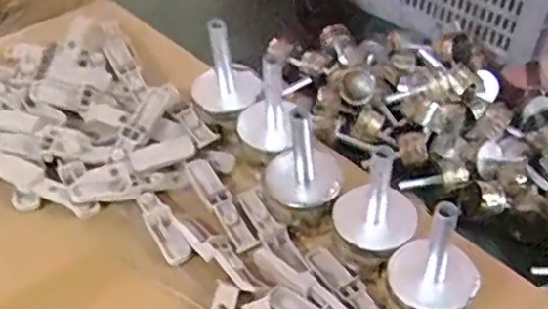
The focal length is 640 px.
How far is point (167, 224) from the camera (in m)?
0.49
